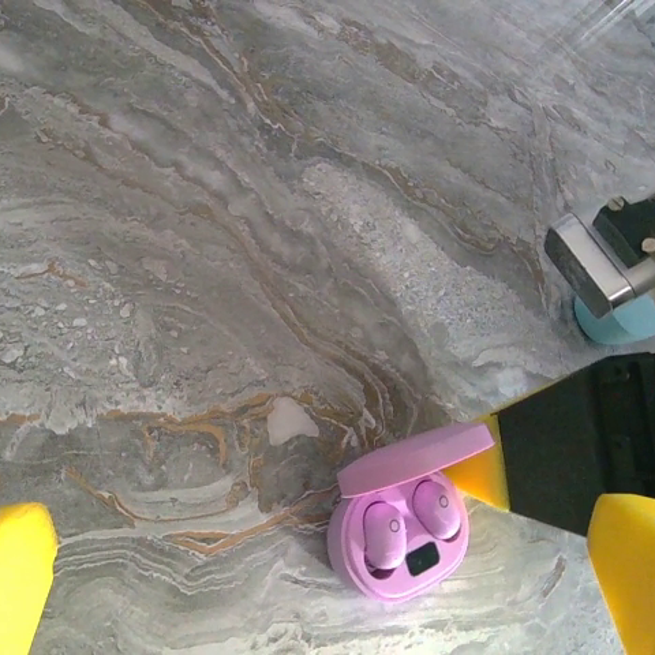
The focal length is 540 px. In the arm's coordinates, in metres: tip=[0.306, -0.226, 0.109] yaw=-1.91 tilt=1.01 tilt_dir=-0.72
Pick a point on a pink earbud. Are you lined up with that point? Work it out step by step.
Pink earbud: pixel (435, 512)
Going straight down, the gripper lands at: (164, 554)
Gap right in the picture ≈ 0.091 m
Gap up in the picture ≈ 0.016 m
Picture right, in the arm's axes = (cos(yaw), sin(yaw)) = (cos(-1.91), sin(-1.91)) = (-0.333, -0.943)
Picture up, in the arm's axes = (-sin(yaw), cos(yaw)) = (0.943, -0.333)
Move = gap right * picture right + gap up * picture up = 0.091 * (-0.333, -0.943) + 0.016 * (0.943, -0.333) = (-0.015, -0.091) m
Goal = tip + move = (0.306, -0.226) + (-0.015, -0.091) = (0.291, -0.317) m
Length of the move = sqrt((-0.015)^2 + (-0.091)^2) = 0.092 m
Lined up (within 0.02 m)? 0.092 >= 0.02, so no
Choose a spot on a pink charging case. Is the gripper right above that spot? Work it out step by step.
Pink charging case: pixel (400, 501)
Going straight down, the gripper lands at: (164, 554)
Gap right in the picture ≈ 0.077 m
Gap up in the picture ≈ 0.019 m
Picture right, in the arm's axes = (cos(yaw), sin(yaw)) = (cos(-1.91), sin(-1.91)) = (-0.333, -0.943)
Picture up, in the arm's axes = (-sin(yaw), cos(yaw)) = (0.943, -0.333)
Move = gap right * picture right + gap up * picture up = 0.077 * (-0.333, -0.943) + 0.019 * (0.943, -0.333) = (-0.008, -0.079) m
Goal = tip + move = (0.306, -0.226) + (-0.008, -0.079) = (0.298, -0.305) m
Length of the move = sqrt((-0.008)^2 + (-0.079)^2) = 0.079 m
Lined up (within 0.02 m)? 0.079 >= 0.02, so no
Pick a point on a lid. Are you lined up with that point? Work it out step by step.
Lid: pixel (400, 463)
Going straight down, the gripper lands at: (164, 554)
Gap right in the picture ≈ 0.062 m
Gap up in the picture ≈ 0.027 m
Picture right, in the arm's axes = (cos(yaw), sin(yaw)) = (cos(-1.91), sin(-1.91)) = (-0.333, -0.943)
Picture up, in the arm's axes = (-sin(yaw), cos(yaw)) = (0.943, -0.333)
Move = gap right * picture right + gap up * picture up = 0.062 * (-0.333, -0.943) + 0.027 * (0.943, -0.333) = (0.005, -0.067) m
Goal = tip + move = (0.306, -0.226) + (0.005, -0.067) = (0.311, -0.293) m
Length of the move = sqrt(0.005^2 + (-0.067)^2) = 0.067 m
Lined up (within 0.02 m)? 0.067 >= 0.02, so no
